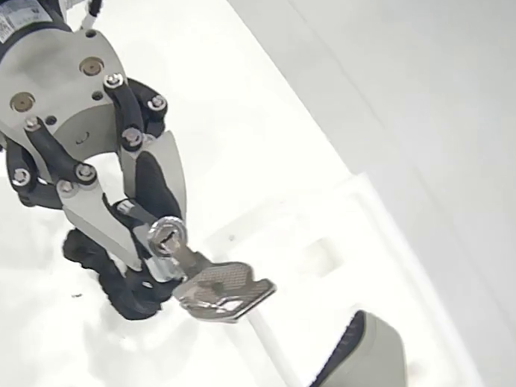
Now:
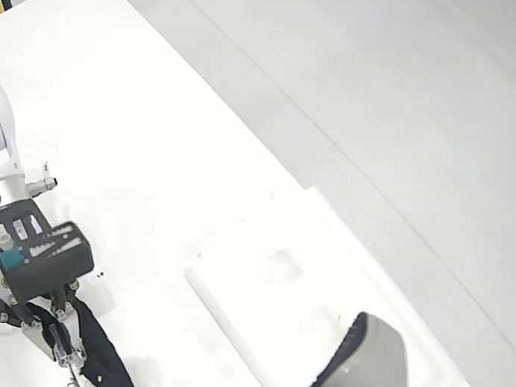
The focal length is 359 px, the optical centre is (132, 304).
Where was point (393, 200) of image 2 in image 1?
[421, 173]
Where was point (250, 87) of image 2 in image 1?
[284, 33]
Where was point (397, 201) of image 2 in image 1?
[425, 175]
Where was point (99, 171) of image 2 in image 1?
hidden
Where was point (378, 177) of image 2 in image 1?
[409, 146]
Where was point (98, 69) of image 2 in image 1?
[130, 12]
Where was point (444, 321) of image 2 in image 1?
[454, 303]
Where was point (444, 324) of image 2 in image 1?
[454, 307]
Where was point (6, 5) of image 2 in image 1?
out of view
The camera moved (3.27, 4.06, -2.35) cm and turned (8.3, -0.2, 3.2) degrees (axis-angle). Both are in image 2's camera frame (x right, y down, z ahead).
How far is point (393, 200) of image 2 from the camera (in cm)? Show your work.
In image 1: (421, 173)
Lens distortion: too large to triangulate
Estimated depth ≈ 118.8 cm
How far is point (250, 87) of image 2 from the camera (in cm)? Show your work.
In image 1: (284, 33)
Lens distortion: too large to triangulate
Estimated depth ≈ 129.4 cm
